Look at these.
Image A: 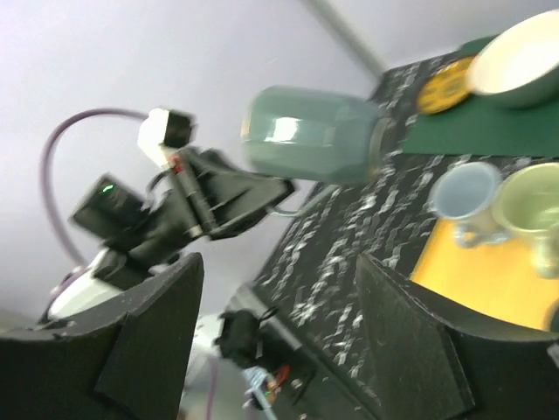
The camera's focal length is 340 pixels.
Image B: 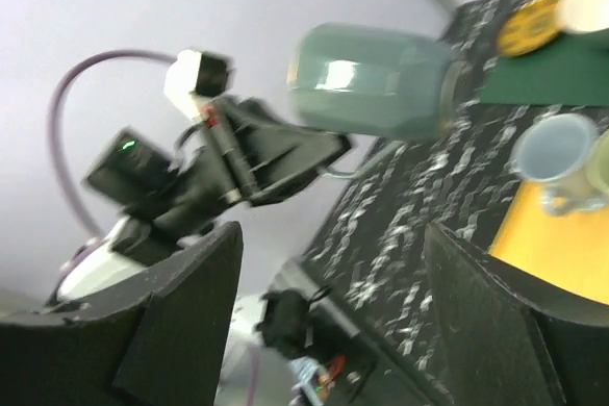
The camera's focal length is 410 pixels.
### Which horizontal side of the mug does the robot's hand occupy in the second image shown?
left

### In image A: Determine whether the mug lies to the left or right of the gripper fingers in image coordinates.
right

